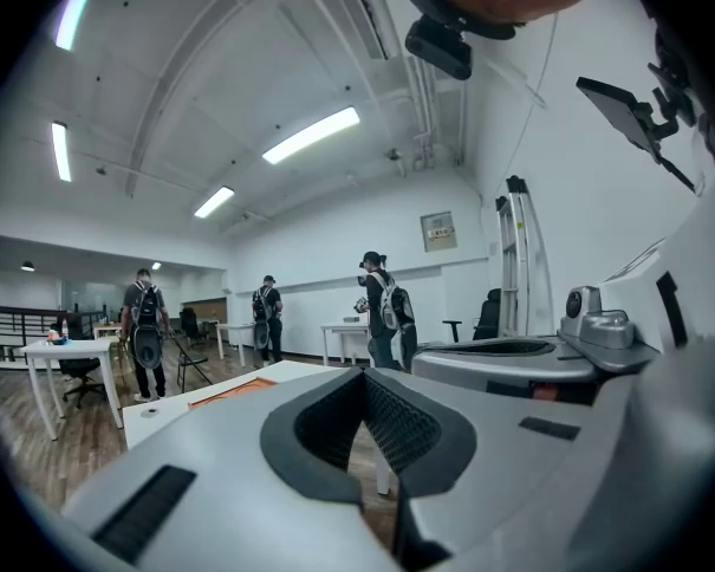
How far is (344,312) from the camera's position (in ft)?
9.881

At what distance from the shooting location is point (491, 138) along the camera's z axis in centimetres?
123.0

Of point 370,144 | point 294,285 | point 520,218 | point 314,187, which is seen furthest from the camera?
point 294,285

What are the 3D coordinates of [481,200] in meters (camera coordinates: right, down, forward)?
(1.774, -1.221, 2.084)

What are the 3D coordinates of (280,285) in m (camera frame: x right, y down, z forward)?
(-1.573, -0.007, 3.499)

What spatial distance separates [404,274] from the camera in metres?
2.652

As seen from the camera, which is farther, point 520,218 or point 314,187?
point 314,187

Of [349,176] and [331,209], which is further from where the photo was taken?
[331,209]

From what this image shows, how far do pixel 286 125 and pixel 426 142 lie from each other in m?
1.885

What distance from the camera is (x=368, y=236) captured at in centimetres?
280.2

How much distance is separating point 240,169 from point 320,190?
1464 millimetres

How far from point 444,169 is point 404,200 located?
32.47 inches

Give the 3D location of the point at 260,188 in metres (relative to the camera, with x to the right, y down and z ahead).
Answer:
(-1.832, -1.822, 2.866)

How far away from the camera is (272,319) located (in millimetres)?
2734

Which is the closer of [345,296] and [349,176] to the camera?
[349,176]

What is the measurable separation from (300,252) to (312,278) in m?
0.583

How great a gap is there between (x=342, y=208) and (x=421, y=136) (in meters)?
1.706

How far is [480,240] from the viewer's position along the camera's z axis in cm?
214.8

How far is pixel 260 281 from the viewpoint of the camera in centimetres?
374.2

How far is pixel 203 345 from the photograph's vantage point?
394.7cm

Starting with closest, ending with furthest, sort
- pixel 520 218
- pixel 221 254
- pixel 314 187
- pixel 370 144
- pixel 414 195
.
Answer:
pixel 520 218 < pixel 370 144 < pixel 414 195 < pixel 314 187 < pixel 221 254

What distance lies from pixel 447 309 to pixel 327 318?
1.972 metres

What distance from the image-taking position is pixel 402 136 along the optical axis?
1.954m
